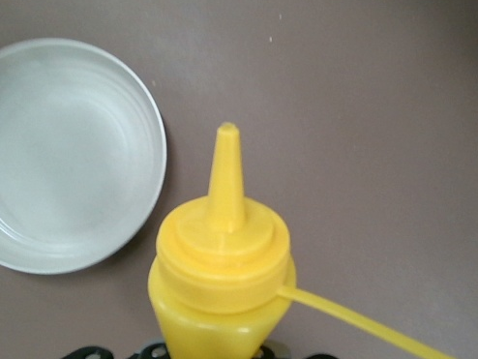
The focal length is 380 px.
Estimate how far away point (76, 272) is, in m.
0.333
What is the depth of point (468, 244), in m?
0.339
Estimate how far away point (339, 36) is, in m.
0.351
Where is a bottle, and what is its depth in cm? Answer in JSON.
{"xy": [223, 263], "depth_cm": 10.4}
